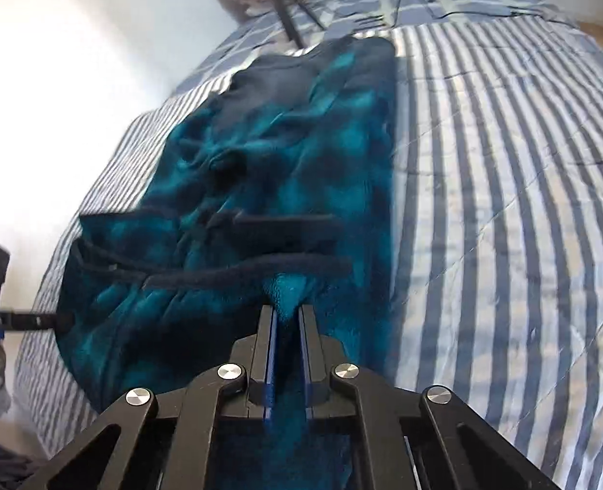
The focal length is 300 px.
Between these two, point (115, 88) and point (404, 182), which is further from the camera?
point (115, 88)

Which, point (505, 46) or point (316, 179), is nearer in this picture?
point (316, 179)

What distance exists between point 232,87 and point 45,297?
0.525m

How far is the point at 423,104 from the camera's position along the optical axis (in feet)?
0.889

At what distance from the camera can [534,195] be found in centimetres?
17.5

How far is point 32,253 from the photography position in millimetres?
437

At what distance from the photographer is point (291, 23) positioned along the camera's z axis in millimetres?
462

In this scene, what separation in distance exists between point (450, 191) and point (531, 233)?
73mm

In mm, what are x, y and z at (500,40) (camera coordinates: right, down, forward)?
(291, -286, 281)

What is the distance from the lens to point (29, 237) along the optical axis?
1.412 feet

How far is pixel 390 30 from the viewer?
0.400 metres

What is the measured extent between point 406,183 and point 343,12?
616 mm

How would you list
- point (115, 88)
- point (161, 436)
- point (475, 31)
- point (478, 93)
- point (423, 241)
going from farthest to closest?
point (115, 88), point (475, 31), point (478, 93), point (423, 241), point (161, 436)

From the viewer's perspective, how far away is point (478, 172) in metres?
0.206

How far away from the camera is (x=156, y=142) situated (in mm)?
494

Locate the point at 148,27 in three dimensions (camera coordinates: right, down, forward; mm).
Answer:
(-446, -652, 634)

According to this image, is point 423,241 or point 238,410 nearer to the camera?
point 238,410

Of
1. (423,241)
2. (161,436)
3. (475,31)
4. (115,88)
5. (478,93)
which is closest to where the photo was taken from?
(161,436)

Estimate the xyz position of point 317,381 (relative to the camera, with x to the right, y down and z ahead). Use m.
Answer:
(0.005, 0.036, 0.074)

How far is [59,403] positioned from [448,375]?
17.17 inches

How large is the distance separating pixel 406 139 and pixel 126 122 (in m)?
0.706

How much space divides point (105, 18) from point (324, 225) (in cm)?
86.2

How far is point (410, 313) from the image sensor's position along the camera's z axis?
0.178m
